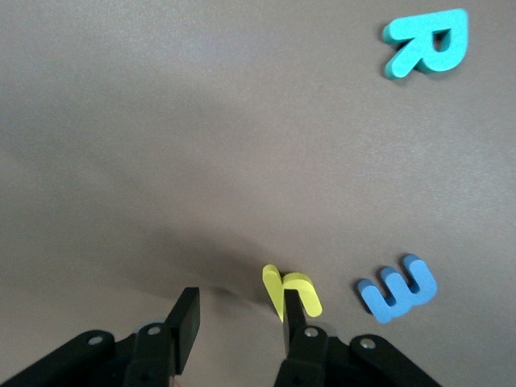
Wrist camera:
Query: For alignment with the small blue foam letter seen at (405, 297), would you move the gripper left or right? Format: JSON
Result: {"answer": "right"}
